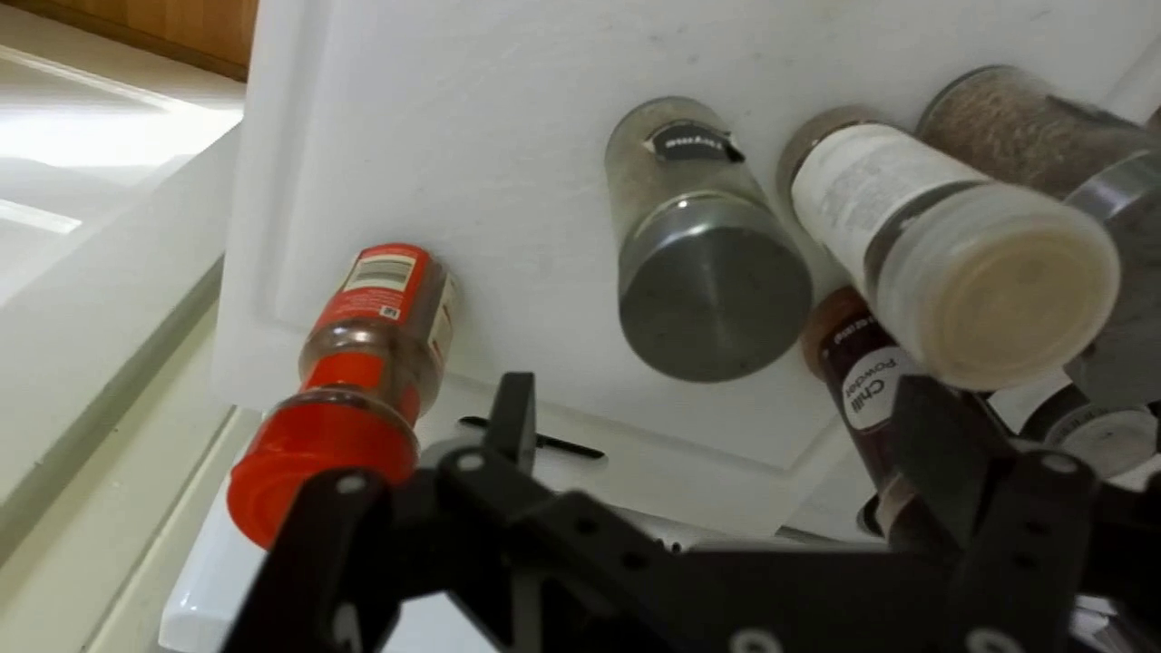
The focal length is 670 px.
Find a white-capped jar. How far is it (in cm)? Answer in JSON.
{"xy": [981, 264], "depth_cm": 14.0}
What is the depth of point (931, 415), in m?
0.141
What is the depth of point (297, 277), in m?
0.257
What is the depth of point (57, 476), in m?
0.364
